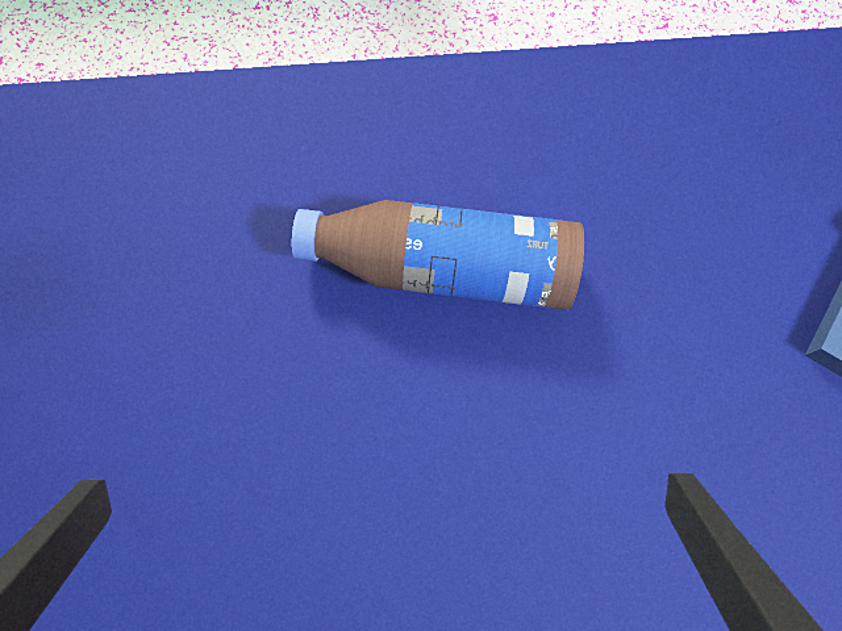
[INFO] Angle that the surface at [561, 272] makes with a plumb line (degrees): 57°
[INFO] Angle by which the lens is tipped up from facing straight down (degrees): 18°
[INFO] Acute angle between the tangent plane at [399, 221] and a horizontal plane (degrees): 9°
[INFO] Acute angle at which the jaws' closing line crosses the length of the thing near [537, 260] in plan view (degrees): 7°
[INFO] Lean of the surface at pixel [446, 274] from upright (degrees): 37°
